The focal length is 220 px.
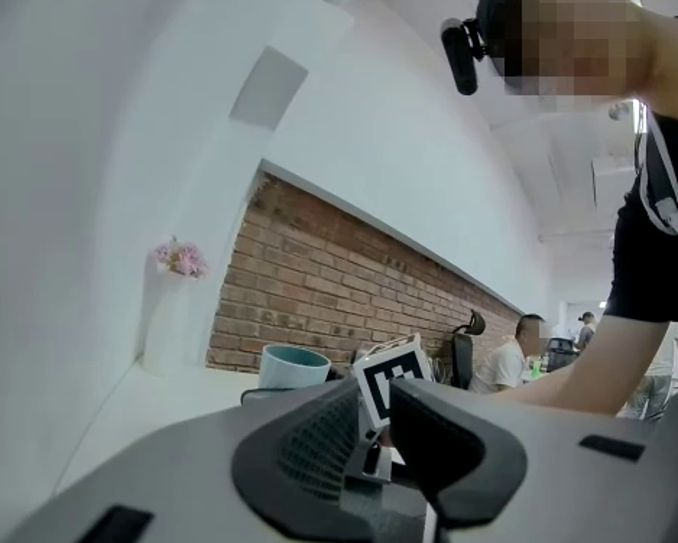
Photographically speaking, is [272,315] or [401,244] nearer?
[272,315]

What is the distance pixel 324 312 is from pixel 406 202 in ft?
2.126

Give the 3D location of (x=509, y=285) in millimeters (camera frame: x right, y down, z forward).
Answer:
(1697, 127, 1778)

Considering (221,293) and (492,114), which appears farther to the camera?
(492,114)

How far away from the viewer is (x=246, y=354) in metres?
0.777

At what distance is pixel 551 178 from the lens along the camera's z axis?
1.833 m

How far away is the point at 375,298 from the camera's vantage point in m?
1.071

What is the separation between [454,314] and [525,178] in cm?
220.3

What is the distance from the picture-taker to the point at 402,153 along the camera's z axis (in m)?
0.984

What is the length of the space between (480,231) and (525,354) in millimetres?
932

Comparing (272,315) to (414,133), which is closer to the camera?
(272,315)

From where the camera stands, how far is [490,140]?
5.303 feet

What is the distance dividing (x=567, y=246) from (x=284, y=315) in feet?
17.248

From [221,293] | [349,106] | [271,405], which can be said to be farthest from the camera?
[349,106]

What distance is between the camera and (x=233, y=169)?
0.579 meters

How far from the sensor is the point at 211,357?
28.41 inches

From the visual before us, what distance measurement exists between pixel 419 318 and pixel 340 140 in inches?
41.40

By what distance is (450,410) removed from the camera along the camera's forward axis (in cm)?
6.5

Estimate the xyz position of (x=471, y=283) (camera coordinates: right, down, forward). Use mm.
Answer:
(1094, 97, 1591)

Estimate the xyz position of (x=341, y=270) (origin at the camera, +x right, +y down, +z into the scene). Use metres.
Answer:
(0.012, -0.003, 0.974)

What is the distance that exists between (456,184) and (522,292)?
6.143ft

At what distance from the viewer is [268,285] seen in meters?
0.821

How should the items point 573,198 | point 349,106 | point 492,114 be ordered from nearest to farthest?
1. point 349,106
2. point 492,114
3. point 573,198
